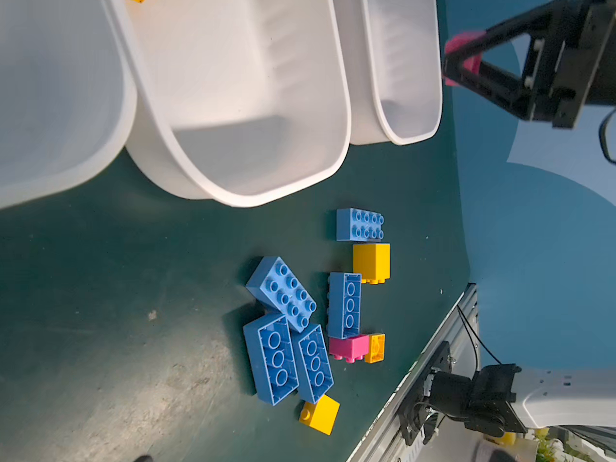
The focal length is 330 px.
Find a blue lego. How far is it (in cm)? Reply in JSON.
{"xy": [276, 288], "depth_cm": 26.5}
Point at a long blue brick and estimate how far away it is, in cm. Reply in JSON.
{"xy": [312, 361], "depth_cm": 30.4}
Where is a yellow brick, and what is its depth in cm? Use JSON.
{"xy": [318, 414], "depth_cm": 32.7}
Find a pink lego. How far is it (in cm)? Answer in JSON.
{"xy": [350, 349], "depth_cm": 34.3}
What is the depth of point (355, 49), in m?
0.274
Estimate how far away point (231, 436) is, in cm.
26.6
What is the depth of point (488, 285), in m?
0.718
